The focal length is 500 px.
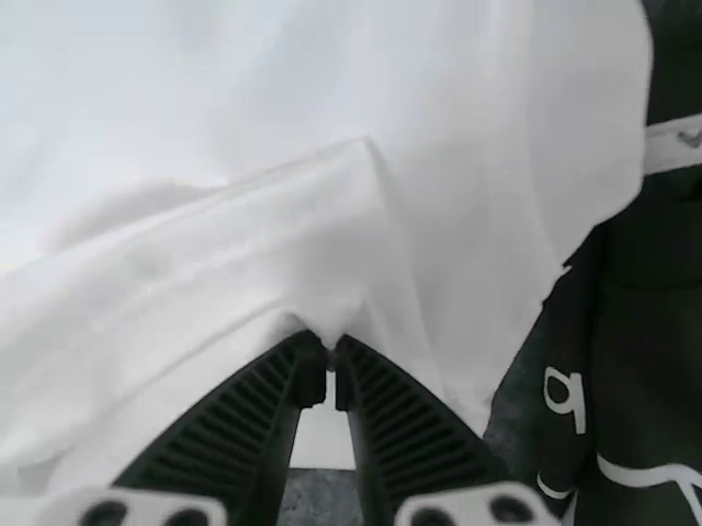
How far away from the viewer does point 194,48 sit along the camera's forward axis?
4.40 inches

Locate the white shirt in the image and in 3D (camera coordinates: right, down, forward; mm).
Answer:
[275,164], at (-17, -23, 122)

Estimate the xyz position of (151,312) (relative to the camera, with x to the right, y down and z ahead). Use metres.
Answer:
(-0.052, 0.015, 0.134)

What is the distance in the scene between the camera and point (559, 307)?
0.129 m

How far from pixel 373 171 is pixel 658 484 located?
0.341ft

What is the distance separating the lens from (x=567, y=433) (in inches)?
5.30

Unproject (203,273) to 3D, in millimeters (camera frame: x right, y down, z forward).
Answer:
(-37, 4, 130)

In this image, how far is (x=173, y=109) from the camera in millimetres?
117

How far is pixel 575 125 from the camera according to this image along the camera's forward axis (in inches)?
4.54

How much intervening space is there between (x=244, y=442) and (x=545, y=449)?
98 mm

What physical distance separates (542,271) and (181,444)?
0.093 metres

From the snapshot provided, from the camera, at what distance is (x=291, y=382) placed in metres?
0.106

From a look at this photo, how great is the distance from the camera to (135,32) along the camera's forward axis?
11.0 cm

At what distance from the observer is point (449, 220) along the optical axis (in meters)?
0.124
